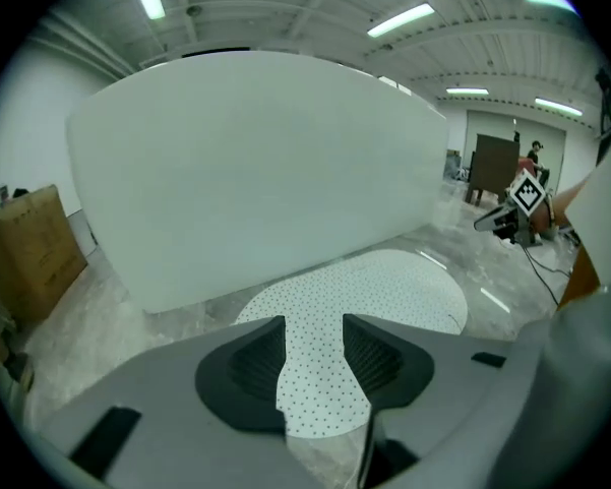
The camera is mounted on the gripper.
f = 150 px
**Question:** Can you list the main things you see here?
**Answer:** A gripper with two dark fingers, a round white dotted surface, a large white panel, a cardboard box, a black-and-white square marker on another device, and a person in the background.

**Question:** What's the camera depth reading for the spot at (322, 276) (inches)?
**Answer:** The spot at (322, 276) sits about 17.3 inches away.

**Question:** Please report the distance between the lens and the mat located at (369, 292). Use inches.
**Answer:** I'd estimate 14.8 inches.

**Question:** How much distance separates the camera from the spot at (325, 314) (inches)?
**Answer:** Depth: 13.2 inches.

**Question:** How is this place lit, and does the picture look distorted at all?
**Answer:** Bright tube-style ceiling lights illuminate the room, and the wide-angle view bends straight lines and leaves dark corners.

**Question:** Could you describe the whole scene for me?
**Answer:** A gripper with two dark, ridged fingers points toward a round white surface covered in small dark dots, with a big plain white panel standing behind it. The room looks like a workshop or warehouse, with a shiny grey floor and a high white ceiling. A cardboard box sits on the left, while a device with a square marker and a person in dark clothing are on the right.

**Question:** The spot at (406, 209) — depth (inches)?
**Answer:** 22.5 inches from the camera.

